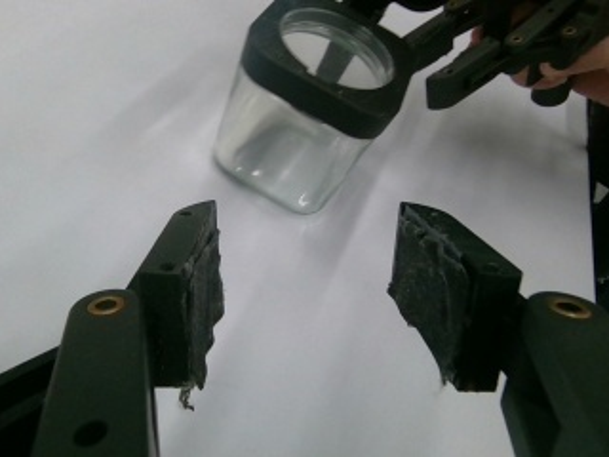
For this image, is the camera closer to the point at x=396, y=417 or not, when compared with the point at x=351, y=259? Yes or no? Yes.
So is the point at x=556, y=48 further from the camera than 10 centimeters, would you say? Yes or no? Yes.
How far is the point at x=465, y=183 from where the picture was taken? 30.9 centimeters.
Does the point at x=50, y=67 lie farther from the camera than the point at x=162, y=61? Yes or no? No.
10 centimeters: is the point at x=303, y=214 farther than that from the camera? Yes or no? Yes.
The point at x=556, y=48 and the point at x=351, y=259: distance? 15.4 centimeters.
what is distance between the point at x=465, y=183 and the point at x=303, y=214 14.1 centimeters.
